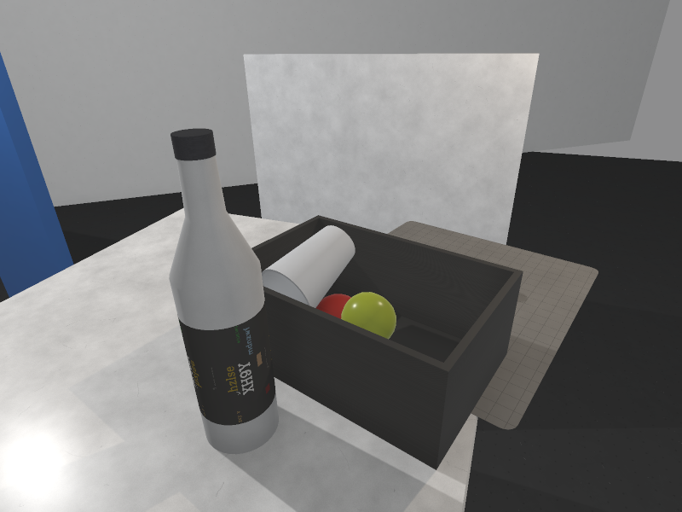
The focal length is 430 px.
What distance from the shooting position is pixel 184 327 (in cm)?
36.5

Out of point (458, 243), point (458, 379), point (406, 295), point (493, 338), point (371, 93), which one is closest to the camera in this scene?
point (458, 379)

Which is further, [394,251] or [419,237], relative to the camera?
[419,237]

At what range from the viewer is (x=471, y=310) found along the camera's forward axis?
21.32 inches

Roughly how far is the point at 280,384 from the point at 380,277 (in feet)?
0.671

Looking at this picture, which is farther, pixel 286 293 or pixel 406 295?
pixel 406 295

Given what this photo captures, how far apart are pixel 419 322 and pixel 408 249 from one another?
109 millimetres

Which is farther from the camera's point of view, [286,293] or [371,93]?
[371,93]

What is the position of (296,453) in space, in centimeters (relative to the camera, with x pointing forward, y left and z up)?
(42.3, 4.4, -19.3)

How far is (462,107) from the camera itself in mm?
1025

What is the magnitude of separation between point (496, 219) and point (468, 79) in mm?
349

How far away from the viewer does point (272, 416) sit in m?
0.434

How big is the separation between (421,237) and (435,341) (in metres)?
0.327

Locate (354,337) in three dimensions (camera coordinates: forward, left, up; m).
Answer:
(0.402, -0.012, -0.076)

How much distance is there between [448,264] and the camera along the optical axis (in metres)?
0.536

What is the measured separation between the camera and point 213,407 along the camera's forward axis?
39.7cm

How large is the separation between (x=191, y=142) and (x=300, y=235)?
31.7 cm

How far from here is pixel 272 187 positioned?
1322mm

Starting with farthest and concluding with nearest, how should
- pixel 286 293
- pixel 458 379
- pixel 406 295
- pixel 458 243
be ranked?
pixel 458 243 → pixel 406 295 → pixel 286 293 → pixel 458 379

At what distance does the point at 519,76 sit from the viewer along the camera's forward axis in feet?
3.128

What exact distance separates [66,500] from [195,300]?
0.745ft

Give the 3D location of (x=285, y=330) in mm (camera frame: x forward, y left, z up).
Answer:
(466, 60, -80)

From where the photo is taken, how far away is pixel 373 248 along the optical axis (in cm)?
60.0
